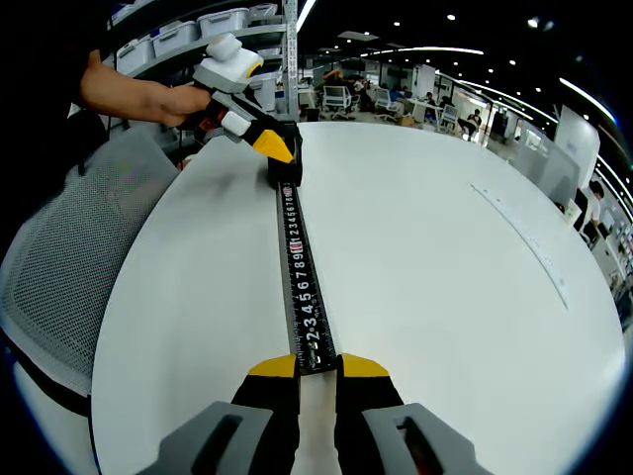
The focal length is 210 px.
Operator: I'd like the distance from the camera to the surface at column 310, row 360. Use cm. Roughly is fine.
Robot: about 11 cm
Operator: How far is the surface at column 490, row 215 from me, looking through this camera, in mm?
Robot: about 234 mm
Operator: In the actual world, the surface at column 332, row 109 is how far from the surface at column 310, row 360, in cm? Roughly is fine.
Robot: about 480 cm
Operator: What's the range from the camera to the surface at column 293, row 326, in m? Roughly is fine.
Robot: about 0.13 m
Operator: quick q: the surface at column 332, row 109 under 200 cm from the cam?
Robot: no
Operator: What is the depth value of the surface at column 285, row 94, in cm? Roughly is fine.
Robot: about 91 cm
